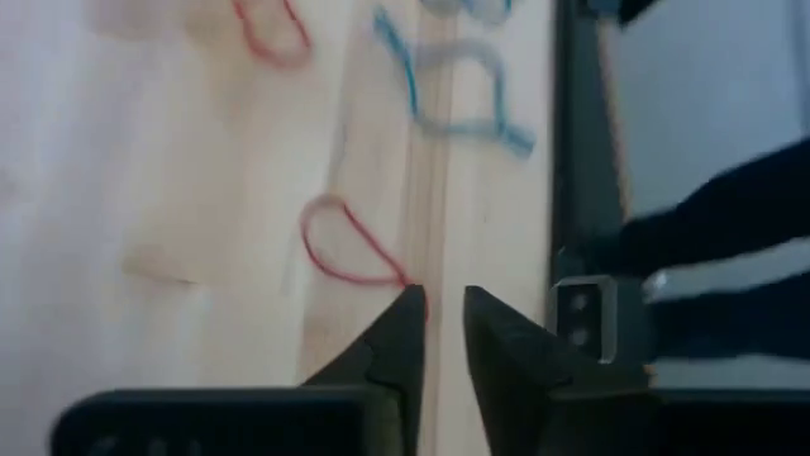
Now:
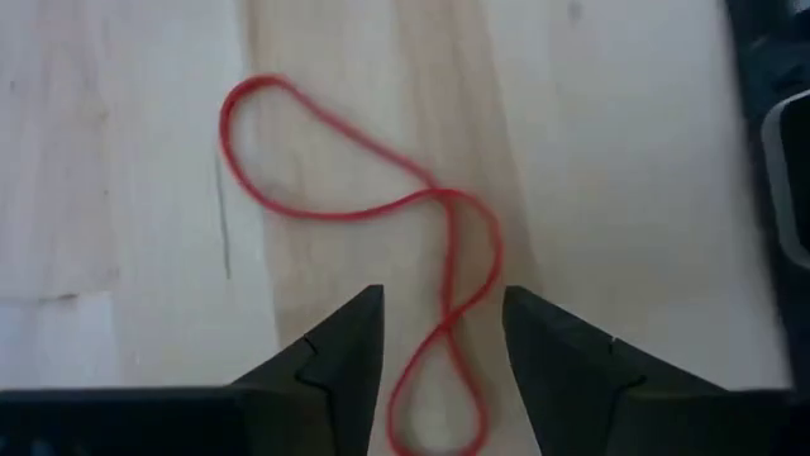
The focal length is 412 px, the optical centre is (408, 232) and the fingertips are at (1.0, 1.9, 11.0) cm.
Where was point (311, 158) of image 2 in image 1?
[344, 245]
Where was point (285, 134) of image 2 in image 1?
[334, 229]
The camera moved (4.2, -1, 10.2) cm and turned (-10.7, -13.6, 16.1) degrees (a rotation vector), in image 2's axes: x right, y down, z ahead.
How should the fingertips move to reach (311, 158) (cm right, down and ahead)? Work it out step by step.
Same point in image 1: (344, 245)
Lens distortion: small
Corrected for the turn = (344, 245) rotated by (10.7, 13.6, -16.1) degrees = (437, 172)
Parallax in x = 437 - 311 = 126 px
Pixels from centre = 437 - 408 = 29 px
Depth = (focal length · move right - pixels from centre · move ahead) / parallax = (412 · 4.2 - 29 · 10.2) / 126 = (1730.4 - 295.8) / 126 = 1434.6 / 126 = 11.4 cm
Right of the camera = (x - centre x) · depth / focal length = (311 - 408) · 11.4 / 412 = -2.7 cm
Down from the camera = (y - centre y) · depth / focal length = (158 - 232) · 11.4 / 412 = -2.0 cm
From the fingertips = (right, down, depth) - fingertips = (-2.7, -2.0, 11.4) - (1.0, 1.9, 11.0) = (-3.7, -3.9, 0.4) cm
Would closing now pinch that exact spot? no
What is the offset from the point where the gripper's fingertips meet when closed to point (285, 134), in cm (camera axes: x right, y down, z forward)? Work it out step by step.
Same point in image 1: (334, 229)
Lens distortion: small
Corrected for the turn = (334, 229) rotated by (10.7, 13.6, -16.1) degrees = (422, 159)
Parallax in x = 422 - 285 = 137 px
Pixels from centre = 422 - 408 = 14 px
Depth = (focal length · move right - pixels from centre · move ahead) / parallax = (412 · 4.2 - 14 · 10.2) / 137 = (1730.4 - 142.8) / 137 = 1587.6 / 137 = 11.6 cm
Right of the camera = (x - centre x) · depth / focal length = (285 - 408) · 11.6 / 412 = -3.5 cm
Down from the camera = (y - centre y) · depth / focal length = (134 - 232) · 11.6 / 412 = -2.8 cm
From the fingertips = (right, down, depth) - fingertips = (-3.5, -2.8, 11.6) - (1.0, 1.9, 11.0) = (-4.5, -4.7, 0.6) cm
Would closing now pinch that exact spot? no
